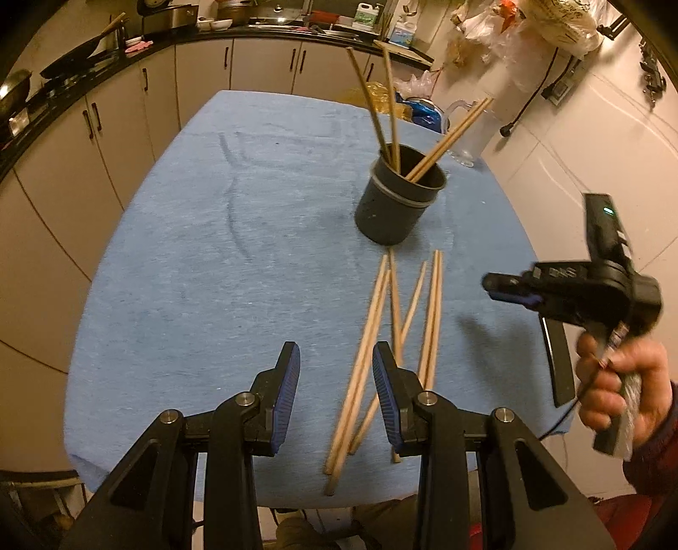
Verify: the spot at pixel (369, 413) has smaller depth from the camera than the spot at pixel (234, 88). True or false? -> True.
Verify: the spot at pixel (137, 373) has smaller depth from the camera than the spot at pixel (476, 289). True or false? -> True.
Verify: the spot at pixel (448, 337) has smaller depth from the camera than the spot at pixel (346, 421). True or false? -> False.
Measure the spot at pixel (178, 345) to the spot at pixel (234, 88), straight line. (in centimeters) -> 152.8 cm.
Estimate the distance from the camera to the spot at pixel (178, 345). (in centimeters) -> 19.5 cm.
